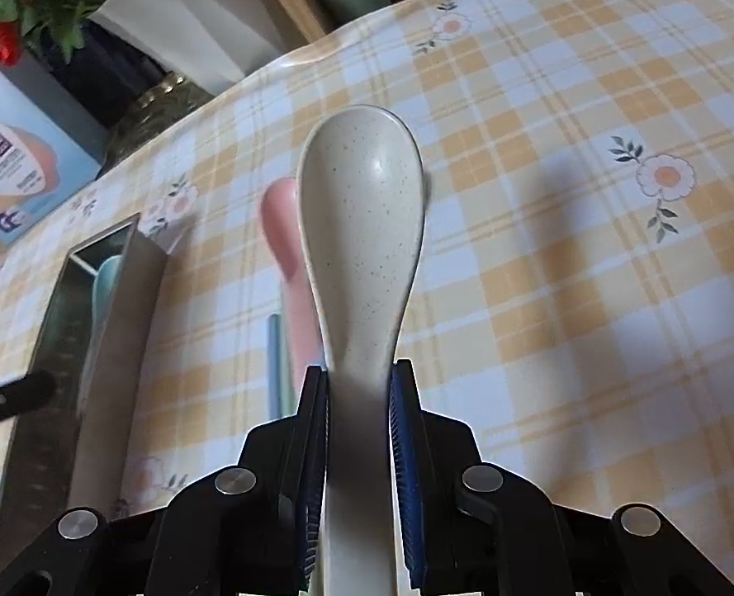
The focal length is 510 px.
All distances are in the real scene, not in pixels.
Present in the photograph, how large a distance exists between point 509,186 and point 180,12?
32.1cm

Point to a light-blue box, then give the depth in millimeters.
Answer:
[11,177], 579 millimeters

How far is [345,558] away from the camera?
0.333ft

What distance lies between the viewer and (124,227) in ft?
1.125

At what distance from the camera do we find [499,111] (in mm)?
287

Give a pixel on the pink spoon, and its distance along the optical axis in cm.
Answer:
(283, 243), 29.1 cm

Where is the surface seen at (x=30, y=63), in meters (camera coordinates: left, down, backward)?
(0.436, -0.297, -0.503)

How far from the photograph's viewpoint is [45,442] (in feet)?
0.997

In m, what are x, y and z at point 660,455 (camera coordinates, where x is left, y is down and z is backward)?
(-0.107, 0.059, -0.158)

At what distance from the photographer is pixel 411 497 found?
0.263 ft

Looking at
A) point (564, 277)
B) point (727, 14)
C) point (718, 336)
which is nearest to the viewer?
point (718, 336)

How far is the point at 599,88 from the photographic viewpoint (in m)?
0.259

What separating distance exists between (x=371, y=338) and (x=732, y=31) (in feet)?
1.028

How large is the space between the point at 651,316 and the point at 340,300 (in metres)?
0.134

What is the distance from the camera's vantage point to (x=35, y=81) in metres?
0.506

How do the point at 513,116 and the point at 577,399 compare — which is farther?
the point at 513,116

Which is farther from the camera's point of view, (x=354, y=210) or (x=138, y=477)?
(x=138, y=477)

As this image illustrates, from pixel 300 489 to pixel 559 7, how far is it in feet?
1.222

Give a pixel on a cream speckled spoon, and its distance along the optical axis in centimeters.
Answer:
[362, 226], 14.0 centimeters

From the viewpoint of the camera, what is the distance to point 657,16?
26.8 centimetres
